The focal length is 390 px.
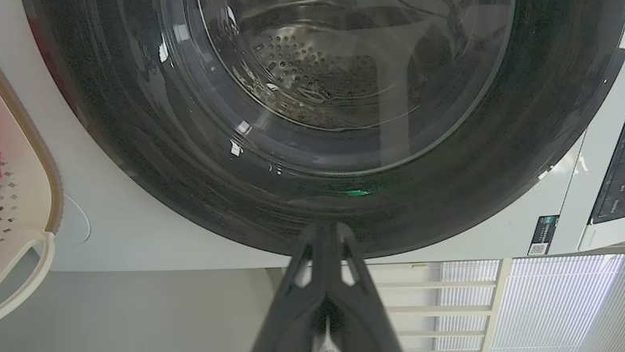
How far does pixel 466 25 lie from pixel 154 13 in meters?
0.290

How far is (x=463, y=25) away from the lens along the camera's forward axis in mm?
350

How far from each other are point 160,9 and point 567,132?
38.9cm

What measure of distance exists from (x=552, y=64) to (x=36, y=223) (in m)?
0.566

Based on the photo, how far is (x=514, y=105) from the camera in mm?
344

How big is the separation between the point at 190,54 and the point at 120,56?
0.212ft

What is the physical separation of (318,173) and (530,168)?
0.222 m

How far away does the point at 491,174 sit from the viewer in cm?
37.3

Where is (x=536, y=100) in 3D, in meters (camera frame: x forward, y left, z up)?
(0.331, -0.198, 0.067)

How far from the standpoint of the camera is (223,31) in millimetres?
395

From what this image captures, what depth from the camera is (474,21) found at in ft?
1.114

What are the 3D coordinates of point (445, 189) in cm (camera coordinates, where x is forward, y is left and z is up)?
(40.5, -14.3, -1.4)

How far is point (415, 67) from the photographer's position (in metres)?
0.384

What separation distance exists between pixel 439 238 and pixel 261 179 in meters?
0.212

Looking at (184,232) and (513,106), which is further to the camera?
(184,232)

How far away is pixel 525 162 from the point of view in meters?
0.352

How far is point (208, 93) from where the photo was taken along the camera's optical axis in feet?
1.384

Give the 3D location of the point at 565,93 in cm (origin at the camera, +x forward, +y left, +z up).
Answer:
(31.5, -21.5, 7.1)

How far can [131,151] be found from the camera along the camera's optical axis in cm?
39.9
